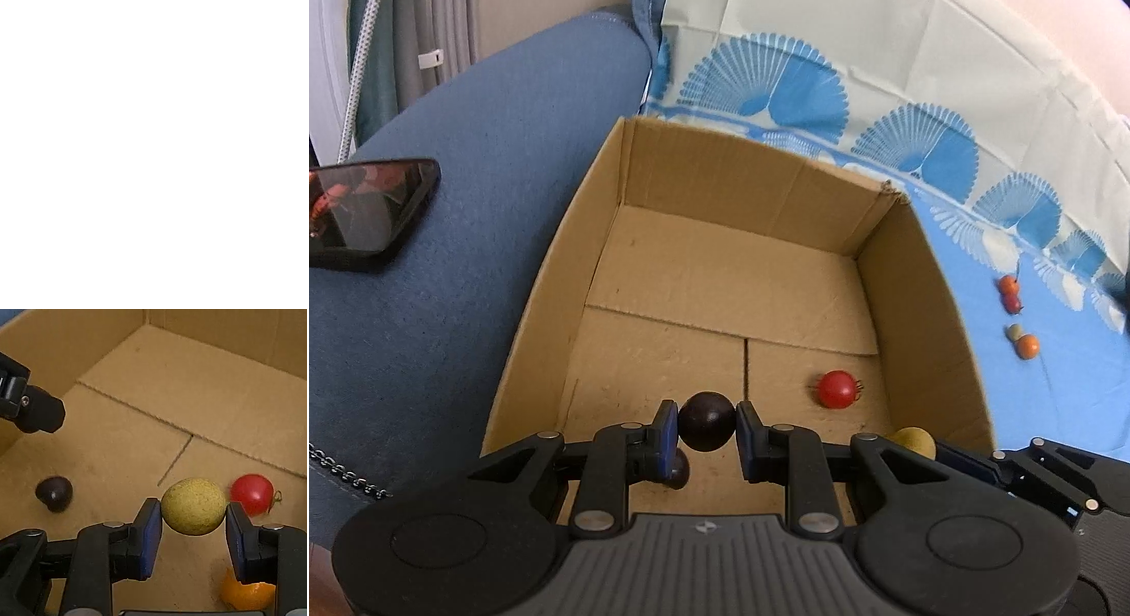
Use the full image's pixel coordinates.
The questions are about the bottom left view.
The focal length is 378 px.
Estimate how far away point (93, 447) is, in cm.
31.3
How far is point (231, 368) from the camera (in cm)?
39.4
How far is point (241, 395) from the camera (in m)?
0.37
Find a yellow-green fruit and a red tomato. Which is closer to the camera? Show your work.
Yellow-green fruit: at (193, 506), depth ≈ 13.4 cm
Red tomato: at (252, 495), depth ≈ 26.2 cm
Comparison: 13.4 < 26.2
Closer: yellow-green fruit
